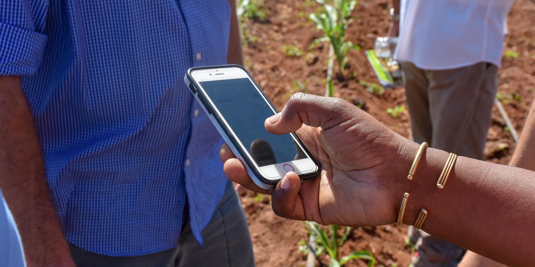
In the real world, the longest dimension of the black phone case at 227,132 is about 13.0 centimeters.
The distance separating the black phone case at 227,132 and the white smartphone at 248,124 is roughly 2.4 centimeters.
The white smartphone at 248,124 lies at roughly 48.4 centimeters from the camera.
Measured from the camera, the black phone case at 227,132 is 46.8 centimeters away.
